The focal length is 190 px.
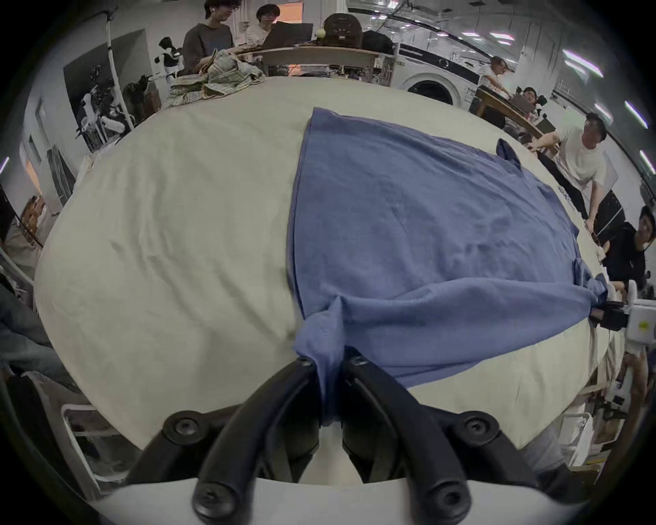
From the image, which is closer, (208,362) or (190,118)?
(208,362)

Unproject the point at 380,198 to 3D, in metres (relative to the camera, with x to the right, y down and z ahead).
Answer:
(0.051, -0.063, 0.179)

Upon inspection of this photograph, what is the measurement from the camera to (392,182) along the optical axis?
188mm

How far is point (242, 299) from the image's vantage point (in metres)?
0.125

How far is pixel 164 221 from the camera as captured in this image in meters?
0.149

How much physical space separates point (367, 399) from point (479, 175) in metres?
0.344

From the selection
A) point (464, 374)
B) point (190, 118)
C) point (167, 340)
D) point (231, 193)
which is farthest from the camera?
point (190, 118)

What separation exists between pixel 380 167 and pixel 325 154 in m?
0.065

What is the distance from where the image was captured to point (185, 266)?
5.14 inches

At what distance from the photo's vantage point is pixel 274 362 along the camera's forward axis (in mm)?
115

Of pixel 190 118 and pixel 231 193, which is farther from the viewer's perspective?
pixel 190 118

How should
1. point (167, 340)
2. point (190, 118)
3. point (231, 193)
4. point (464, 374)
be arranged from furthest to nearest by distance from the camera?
1. point (190, 118)
2. point (231, 193)
3. point (464, 374)
4. point (167, 340)

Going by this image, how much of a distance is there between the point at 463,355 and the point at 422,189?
0.173m

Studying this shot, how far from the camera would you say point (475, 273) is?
0.155m

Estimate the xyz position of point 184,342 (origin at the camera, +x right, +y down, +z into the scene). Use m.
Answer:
(-0.103, 0.056, 0.107)

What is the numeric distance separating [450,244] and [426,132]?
0.881 feet

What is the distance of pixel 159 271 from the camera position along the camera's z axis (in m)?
0.126

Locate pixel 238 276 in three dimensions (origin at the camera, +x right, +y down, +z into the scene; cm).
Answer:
(-6.5, 0.9, 13.2)

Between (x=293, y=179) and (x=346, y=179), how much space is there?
2.09 inches

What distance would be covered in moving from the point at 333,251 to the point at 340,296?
0.122 ft

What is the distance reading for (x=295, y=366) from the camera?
0.280ft

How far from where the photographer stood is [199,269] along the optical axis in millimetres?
131

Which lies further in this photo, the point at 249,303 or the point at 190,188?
the point at 190,188
